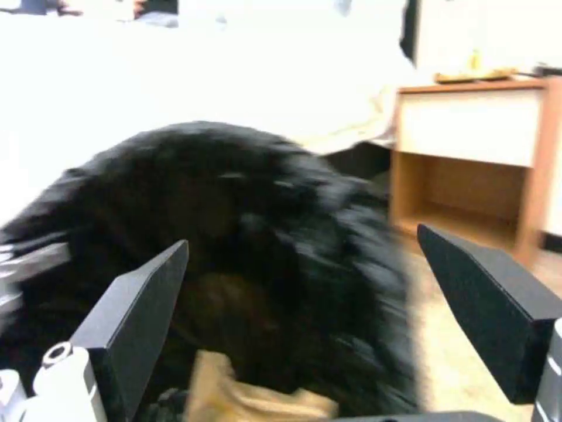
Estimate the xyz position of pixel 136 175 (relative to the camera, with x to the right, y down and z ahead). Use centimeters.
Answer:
(-11.3, -1.9, 22.7)

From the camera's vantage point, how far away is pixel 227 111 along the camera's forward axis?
604mm

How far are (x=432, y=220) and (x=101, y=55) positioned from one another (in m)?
1.074

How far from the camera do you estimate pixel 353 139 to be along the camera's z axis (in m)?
0.915

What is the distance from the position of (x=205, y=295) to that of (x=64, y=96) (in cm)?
32.9

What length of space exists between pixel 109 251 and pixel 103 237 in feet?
0.038

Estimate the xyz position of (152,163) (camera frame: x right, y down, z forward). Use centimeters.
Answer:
(-10.0, -2.6, 22.5)

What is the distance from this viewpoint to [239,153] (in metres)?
0.227

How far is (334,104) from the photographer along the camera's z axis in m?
0.824

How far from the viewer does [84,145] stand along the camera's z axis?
44.1 cm

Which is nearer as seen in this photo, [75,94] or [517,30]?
[75,94]

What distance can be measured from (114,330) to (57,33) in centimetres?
50.5

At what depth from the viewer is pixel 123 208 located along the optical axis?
23.6cm

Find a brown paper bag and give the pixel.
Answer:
(246, 393)

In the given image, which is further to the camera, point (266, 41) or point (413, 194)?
point (413, 194)

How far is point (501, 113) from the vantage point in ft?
2.478

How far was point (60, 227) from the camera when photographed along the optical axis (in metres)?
0.218

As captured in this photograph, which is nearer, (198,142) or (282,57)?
(198,142)
